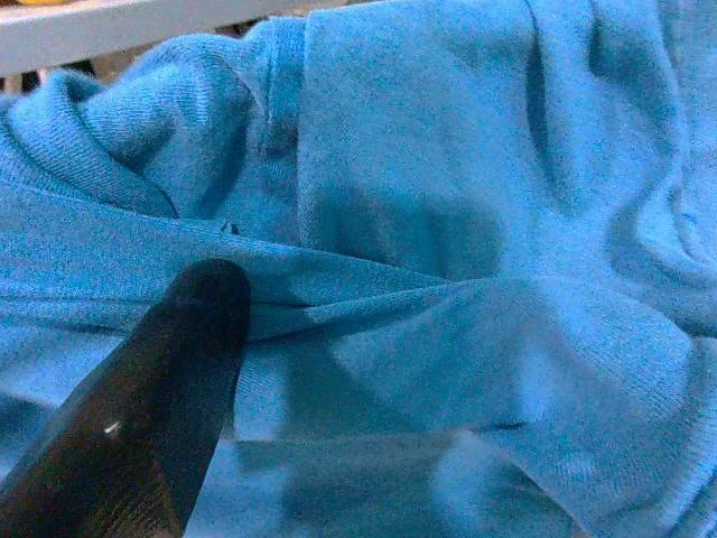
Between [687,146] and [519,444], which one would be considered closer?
[519,444]

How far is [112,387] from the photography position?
59 mm

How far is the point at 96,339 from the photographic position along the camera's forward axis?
0.093 metres

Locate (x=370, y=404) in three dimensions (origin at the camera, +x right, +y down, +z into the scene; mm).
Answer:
(2, 28, 95)

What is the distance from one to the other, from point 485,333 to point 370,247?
31mm

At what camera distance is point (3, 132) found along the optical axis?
90mm

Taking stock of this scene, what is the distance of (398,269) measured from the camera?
0.098m

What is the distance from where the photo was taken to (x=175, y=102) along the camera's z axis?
9.3cm

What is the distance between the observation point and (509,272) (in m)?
0.106

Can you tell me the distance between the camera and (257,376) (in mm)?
93

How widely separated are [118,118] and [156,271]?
0.108 ft

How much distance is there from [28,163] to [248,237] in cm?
4.6

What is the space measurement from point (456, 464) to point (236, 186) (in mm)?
83

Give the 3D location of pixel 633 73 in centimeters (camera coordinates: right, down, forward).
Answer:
(6.4, -4.6, 10.6)

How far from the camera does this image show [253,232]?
0.345ft

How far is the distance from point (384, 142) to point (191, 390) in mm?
64

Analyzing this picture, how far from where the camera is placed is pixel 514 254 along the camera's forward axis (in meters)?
0.107

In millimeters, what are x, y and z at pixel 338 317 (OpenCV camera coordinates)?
(-5, 11, 97)

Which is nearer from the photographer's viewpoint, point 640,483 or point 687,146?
point 640,483

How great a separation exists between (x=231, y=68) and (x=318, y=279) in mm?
47
